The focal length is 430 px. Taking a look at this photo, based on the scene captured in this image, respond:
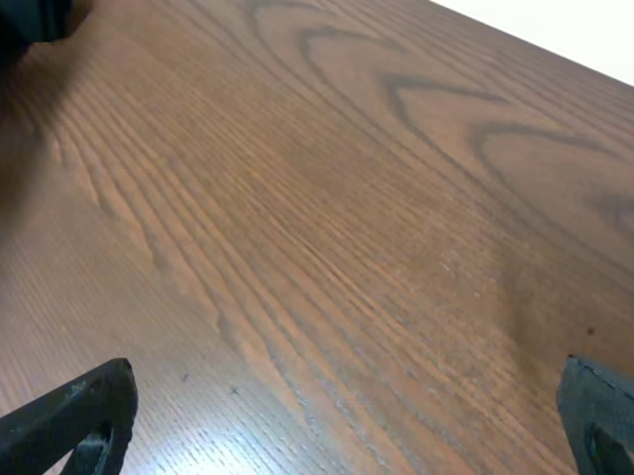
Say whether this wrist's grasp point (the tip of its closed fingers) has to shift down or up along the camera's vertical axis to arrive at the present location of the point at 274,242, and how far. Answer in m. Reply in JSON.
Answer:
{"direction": "up", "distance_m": 0.031}

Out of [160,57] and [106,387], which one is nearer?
[106,387]

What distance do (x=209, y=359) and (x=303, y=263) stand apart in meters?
0.095

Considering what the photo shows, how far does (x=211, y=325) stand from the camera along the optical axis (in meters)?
0.318

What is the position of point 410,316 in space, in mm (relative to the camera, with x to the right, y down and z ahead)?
(63, 53, 286)

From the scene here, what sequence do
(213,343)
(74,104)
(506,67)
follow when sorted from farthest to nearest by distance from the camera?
(74,104) > (506,67) > (213,343)

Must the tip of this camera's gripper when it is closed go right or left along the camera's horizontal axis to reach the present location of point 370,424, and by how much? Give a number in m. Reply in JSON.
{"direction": "right", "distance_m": 0.028}

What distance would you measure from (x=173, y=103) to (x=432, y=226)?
0.280 meters

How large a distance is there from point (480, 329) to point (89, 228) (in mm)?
329

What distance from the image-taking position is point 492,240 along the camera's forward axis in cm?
29.4

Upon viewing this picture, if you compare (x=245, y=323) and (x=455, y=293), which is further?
(x=245, y=323)

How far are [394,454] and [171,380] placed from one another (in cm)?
16.0

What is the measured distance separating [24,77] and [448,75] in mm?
463

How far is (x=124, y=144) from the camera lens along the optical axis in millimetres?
416

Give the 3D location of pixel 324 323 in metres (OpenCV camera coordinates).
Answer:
(0.006, 0.060, 0.298)

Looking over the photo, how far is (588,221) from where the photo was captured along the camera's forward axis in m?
0.284

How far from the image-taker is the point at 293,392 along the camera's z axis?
11.18 inches

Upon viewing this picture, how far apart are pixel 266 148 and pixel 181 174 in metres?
0.079

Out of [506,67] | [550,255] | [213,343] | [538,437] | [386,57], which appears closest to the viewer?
[538,437]

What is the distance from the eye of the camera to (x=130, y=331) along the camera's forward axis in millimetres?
331

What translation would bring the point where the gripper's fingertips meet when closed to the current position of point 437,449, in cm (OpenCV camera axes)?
(6.6, 9.2, 15.5)

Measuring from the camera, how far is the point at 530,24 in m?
0.345

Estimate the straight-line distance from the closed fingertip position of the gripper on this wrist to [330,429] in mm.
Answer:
194

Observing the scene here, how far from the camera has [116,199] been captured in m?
0.389

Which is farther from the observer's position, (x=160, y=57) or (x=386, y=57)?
(x=160, y=57)

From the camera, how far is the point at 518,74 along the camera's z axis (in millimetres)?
346

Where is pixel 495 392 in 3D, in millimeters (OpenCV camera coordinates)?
(110, 95, 255)
